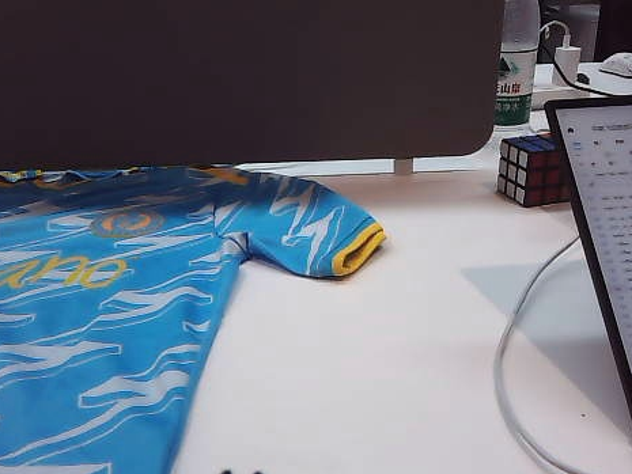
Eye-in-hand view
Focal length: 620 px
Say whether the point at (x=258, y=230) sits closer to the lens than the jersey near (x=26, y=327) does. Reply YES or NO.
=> NO
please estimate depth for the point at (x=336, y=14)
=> 64.2 cm
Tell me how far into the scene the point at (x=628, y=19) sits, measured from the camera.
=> 229.7 cm
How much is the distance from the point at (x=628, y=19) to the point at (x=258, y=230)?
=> 220.9 cm
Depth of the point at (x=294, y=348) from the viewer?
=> 43.2 cm
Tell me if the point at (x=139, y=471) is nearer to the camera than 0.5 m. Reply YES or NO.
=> YES
